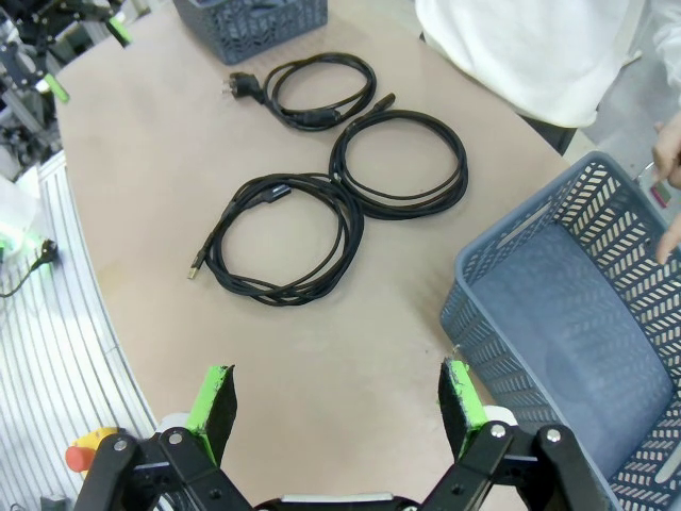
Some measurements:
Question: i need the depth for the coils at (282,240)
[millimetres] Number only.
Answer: 427

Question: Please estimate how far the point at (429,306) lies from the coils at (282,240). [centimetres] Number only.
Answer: 18

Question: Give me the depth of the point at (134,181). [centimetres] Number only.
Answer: 48

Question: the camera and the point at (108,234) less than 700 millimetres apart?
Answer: Yes.

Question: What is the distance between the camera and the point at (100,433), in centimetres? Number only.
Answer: 43

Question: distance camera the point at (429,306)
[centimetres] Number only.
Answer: 39

